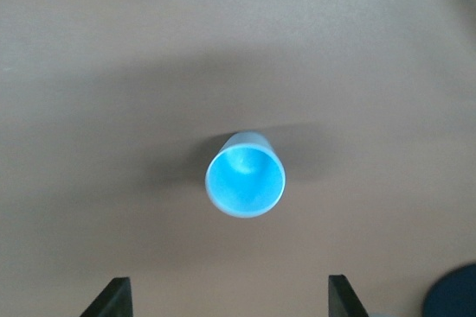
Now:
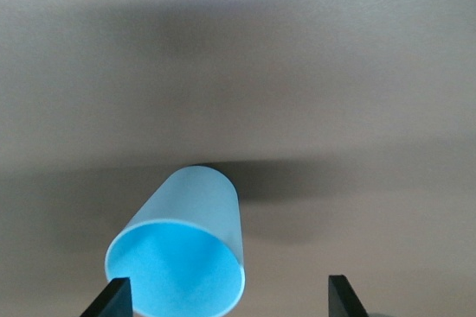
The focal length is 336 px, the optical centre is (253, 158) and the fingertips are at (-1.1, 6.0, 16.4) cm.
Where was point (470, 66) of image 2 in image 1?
[401, 57]
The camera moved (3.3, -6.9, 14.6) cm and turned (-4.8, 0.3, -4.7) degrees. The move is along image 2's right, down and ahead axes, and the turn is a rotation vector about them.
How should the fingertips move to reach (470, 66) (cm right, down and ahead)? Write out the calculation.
In image 1: (401, 57)
Lens distortion: small
With the camera's turn undone = (401, 57) rotated by (4.8, -0.3, 4.7) degrees = (412, 39)
Disparity in x = 412 - 470 = -58 px
Pixels from centre = 412 - 253 = 159 px
Depth = (focal length * move right - pixels from centre * move ahead) / disparity = (336 * 3.3 - 159 * 14.6) / (-58) = (1108.8 - 2321.4) / (-58) = -1212.6 / (-58) = 20.9 cm
Right of the camera: about 13.7 cm
Down from the camera: about -5.8 cm
Offset = (right, down, depth) - fingertips = (13.7, -5.8, 20.9) - (-1.1, 6.0, 16.4) = (14.8, -11.8, 4.5) cm
Between the fingers? no
